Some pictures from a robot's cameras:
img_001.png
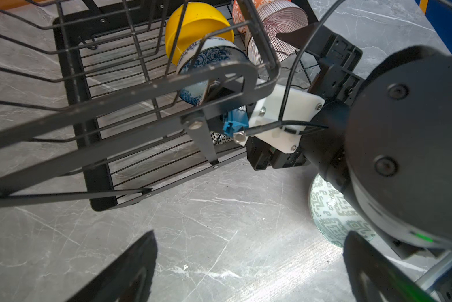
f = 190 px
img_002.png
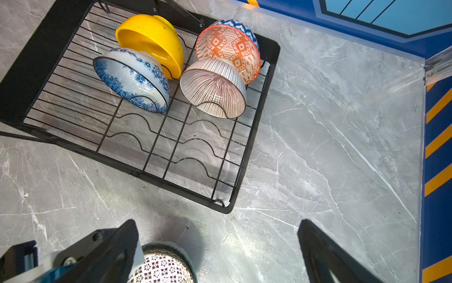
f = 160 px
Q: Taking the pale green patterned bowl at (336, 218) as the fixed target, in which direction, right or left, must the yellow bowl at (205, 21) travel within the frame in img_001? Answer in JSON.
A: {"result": "right"}
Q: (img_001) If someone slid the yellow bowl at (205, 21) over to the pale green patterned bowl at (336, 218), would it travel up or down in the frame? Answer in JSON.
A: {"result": "down"}
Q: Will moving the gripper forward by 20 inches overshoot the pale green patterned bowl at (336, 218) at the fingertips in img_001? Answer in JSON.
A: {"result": true}
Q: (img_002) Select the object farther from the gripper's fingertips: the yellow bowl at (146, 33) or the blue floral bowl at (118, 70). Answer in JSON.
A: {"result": "blue floral bowl"}
